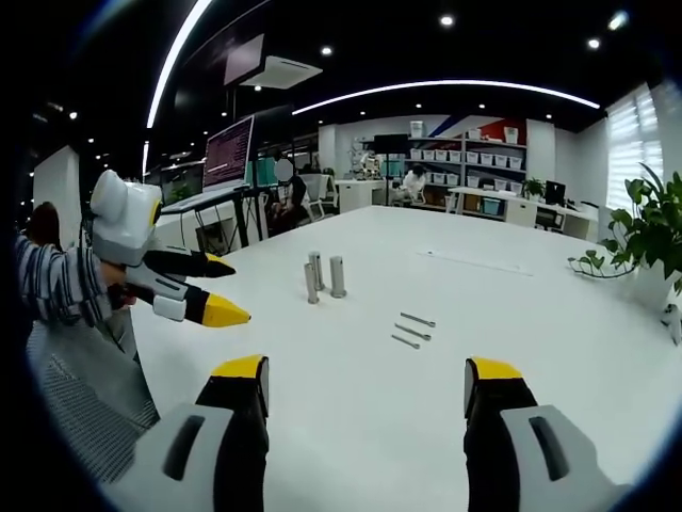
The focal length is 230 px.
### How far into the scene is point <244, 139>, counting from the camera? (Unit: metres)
0.61 m

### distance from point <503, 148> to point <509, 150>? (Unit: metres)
0.15 m

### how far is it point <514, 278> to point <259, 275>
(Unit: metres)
0.53 m

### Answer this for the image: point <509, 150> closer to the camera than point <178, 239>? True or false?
false

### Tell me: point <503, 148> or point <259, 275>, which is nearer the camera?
point <259, 275>

